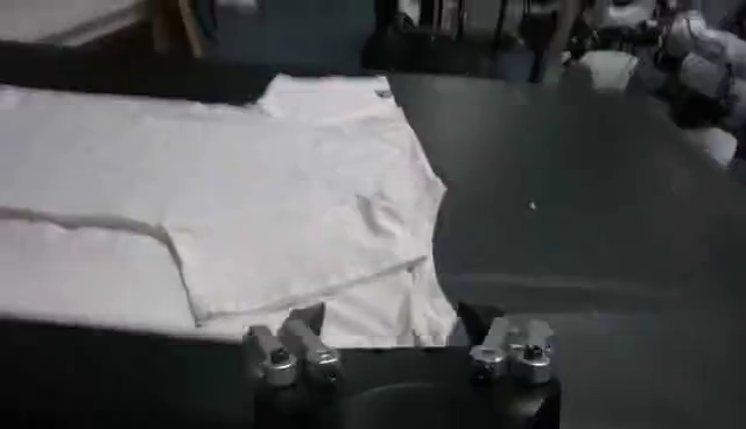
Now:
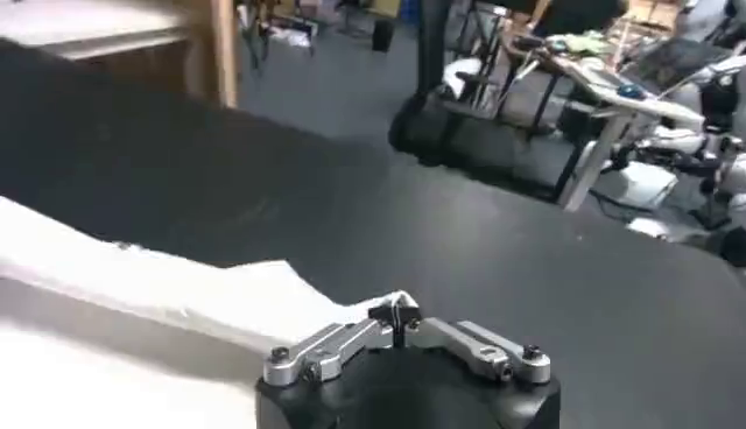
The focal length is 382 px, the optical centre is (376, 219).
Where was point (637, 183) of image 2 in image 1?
[599, 72]
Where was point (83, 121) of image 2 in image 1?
[113, 91]
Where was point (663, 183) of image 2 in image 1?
[623, 67]
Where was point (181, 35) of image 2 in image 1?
[144, 12]
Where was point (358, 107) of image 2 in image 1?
[321, 57]
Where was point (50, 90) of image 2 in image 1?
[72, 74]
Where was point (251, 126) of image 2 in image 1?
[247, 70]
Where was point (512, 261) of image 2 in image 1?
[479, 122]
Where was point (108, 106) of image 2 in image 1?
[125, 77]
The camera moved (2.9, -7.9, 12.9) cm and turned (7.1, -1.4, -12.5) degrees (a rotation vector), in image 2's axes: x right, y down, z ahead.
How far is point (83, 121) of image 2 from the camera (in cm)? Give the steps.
Match in image 1: (113, 91)
Lens distortion: small
Without the rotation = (113, 91) rotated by (-7.1, 1.4, 12.5) degrees = (164, 94)
Parallax in x = 164 - 83 = 81 px
Pixels from centre = 164 - 376 = -212 px
Depth = (focal length * move right - pixels from centre * move ahead) / parallax = (382 * 2.9 - (-212) * 12.9) / 81 = (1107.8 - (-2734.8)) / 81 = 3842.6 / 81 = 47.4 cm
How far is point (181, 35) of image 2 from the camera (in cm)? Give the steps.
Match in image 1: (144, 12)
Lens distortion: small
Without the rotation = (144, 12) rotated by (-7.1, 1.4, 12.5) degrees = (212, 32)
Parallax in x = 212 - 181 = 31 px
Pixels from centre = 212 - 376 = -164 px
Depth = (focal length * move right - pixels from centre * move ahead) / parallax = (382 * 2.9 - (-164) * 12.9) / 31 = (1107.8 - (-2115.6)) / 31 = 3223.4 / 31 = 104.0 cm
